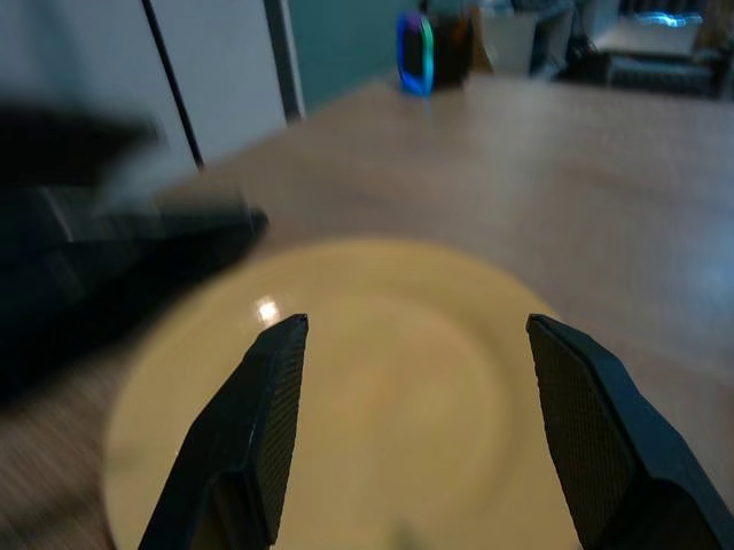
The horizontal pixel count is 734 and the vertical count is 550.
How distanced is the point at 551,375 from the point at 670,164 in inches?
13.01

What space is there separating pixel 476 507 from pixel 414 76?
0.48 metres

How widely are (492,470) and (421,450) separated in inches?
1.02

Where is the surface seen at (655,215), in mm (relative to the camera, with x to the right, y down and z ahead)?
(182, -35, 295)

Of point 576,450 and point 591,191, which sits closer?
point 576,450

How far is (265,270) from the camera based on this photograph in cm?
26.5

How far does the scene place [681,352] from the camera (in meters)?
0.20

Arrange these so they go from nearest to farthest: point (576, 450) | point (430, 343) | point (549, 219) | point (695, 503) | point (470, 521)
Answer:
point (695, 503), point (576, 450), point (470, 521), point (430, 343), point (549, 219)

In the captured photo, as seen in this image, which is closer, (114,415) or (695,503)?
(695,503)

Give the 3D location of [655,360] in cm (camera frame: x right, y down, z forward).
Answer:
(12.5, 3.9, 20.3)

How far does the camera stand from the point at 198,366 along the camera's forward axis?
214mm

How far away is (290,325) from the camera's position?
0.10 metres

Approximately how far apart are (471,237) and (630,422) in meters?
0.23

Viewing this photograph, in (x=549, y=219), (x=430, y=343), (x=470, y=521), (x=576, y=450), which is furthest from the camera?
(x=549, y=219)

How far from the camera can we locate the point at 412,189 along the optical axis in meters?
0.35

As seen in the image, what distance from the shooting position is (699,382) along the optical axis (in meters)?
0.19

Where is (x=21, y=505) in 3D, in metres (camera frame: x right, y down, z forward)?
(-0.130, 0.088, 0.177)

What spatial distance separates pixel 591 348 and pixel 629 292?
0.584 feet

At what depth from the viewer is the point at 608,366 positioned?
80 mm

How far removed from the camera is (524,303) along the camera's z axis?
9.03 inches

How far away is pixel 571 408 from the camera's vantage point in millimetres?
84

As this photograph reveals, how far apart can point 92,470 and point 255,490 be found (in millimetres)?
154

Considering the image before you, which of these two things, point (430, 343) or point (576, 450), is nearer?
point (576, 450)
